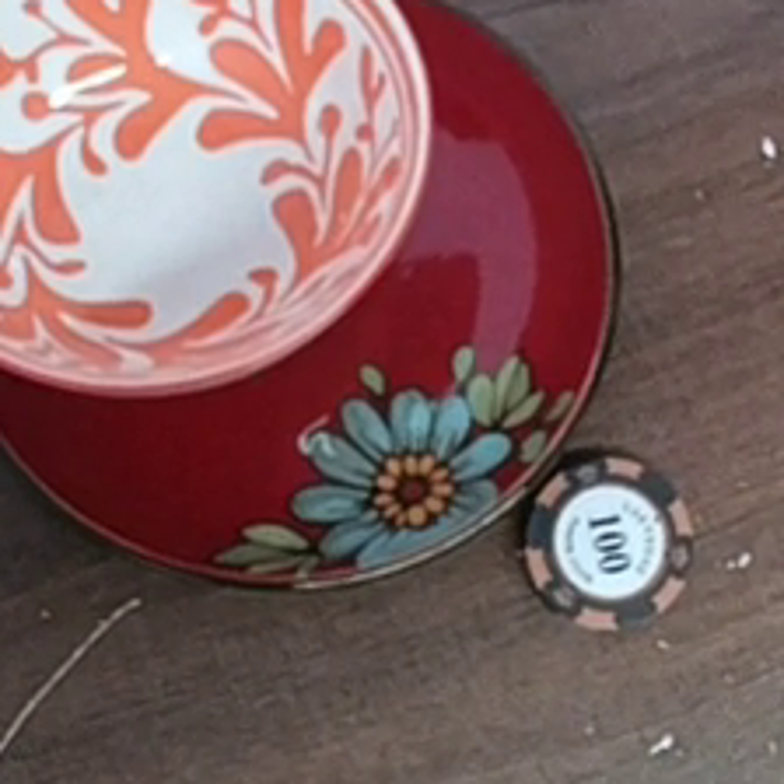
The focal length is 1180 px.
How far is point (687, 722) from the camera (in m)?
0.252
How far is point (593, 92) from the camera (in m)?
0.309
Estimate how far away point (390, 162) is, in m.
0.236
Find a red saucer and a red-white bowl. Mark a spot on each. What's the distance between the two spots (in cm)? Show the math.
Red saucer: at (386, 442), depth ≈ 26.7 cm
Red-white bowl: at (145, 162), depth ≈ 27.6 cm
Offset in the image plane ≈ 8.6 cm
Depth offset = 27.6 - 26.7 = 0.9 cm
Straight-line distance = sqrt(offset in the image plane^2 + depth offset^2) = sqrt(8.6^2 + 0.9^2) = 8.6 cm
